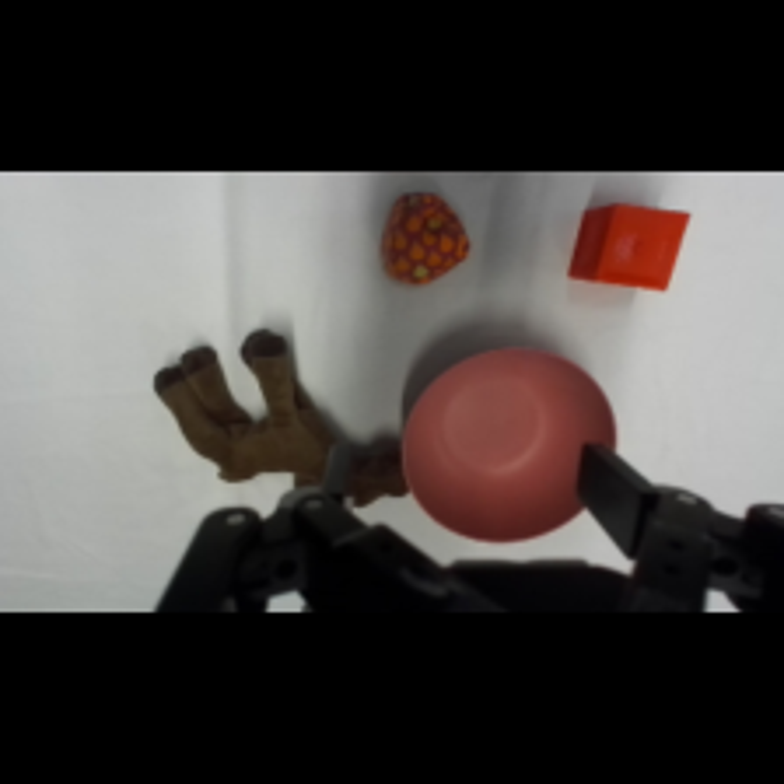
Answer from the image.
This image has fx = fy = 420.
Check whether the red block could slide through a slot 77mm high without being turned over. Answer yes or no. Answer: yes
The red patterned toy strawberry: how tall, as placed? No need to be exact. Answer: 58mm
